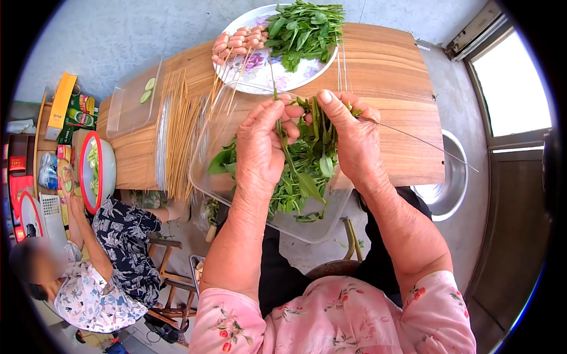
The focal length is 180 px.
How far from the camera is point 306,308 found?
27.0cm

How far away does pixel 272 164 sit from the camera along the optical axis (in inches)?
9.37

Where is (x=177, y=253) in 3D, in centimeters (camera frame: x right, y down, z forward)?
(-59.7, 44.8, 86.2)

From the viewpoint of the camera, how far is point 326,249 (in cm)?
71.6

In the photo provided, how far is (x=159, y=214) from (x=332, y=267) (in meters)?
0.687

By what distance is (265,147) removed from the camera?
220 millimetres

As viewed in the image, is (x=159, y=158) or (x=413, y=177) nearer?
(x=413, y=177)

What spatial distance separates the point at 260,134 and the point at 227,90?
0.930 ft

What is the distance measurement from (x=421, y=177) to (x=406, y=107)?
0.187 m

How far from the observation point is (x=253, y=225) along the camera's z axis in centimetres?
24.0

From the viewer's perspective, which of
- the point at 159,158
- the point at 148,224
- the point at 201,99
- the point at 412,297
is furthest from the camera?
the point at 148,224

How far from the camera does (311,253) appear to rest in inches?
28.74

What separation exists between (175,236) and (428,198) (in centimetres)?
130.0

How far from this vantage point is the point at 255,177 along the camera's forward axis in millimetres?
223

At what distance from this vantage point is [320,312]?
236 millimetres

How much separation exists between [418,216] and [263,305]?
1.154ft

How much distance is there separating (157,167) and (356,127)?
1.921 feet

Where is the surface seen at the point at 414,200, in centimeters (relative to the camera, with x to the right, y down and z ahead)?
(23.7, 4.3, 25.1)

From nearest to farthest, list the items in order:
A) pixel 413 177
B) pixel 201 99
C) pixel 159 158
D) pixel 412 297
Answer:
pixel 412 297, pixel 413 177, pixel 201 99, pixel 159 158

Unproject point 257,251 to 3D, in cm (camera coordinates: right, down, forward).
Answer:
(-3.4, 11.2, 25.2)

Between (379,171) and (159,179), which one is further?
(159,179)

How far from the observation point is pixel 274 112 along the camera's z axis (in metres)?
0.217
